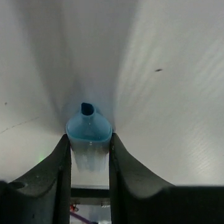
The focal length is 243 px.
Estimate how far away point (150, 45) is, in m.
0.08
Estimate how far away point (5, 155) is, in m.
0.20
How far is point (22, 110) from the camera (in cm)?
12.8
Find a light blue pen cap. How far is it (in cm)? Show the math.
Position in the image: (88, 127)
Endpoints: (68, 137), (111, 137)
Size in the image = 111 - 68 = 43 px
Physical size ≈ 2.4 cm
Distance = focal length × physical size / size in the image = 243 × 2.4 / 43 = 13.6 cm
